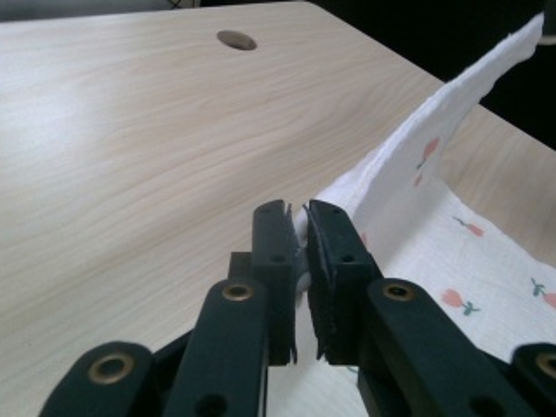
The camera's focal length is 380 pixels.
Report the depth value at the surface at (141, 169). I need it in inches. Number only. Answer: 10.2
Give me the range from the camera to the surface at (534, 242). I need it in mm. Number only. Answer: 347
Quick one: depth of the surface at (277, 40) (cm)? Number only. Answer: 48.2
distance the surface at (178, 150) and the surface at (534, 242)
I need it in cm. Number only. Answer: 32.1
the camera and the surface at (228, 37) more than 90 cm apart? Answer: no
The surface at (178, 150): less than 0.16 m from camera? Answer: no
